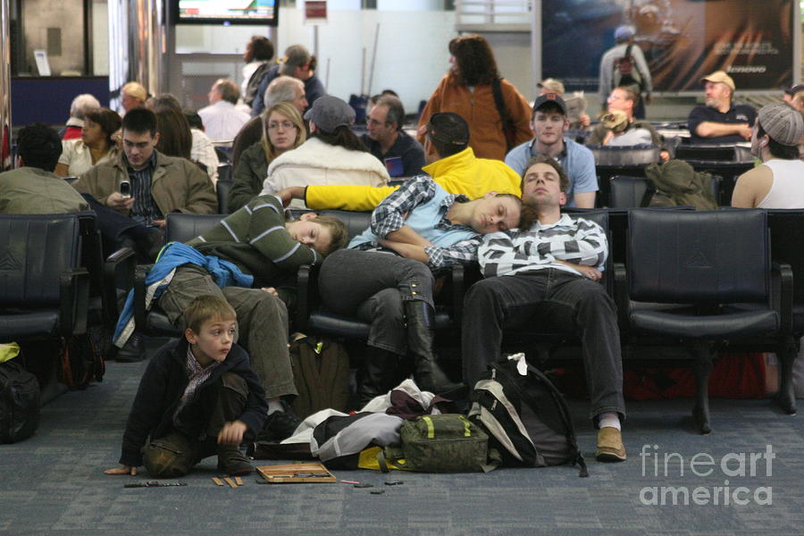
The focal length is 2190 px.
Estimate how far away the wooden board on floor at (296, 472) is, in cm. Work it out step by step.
Endpoints: (258, 472), (332, 473)
Physical size ≈ 26.1 cm
Size in pixels = √((332 − 258)² + (473 − 472)²) = 74 px
Depth = focal length × physical size / size in pixels = 2190 × 26.1 / 74 = 772.4 cm
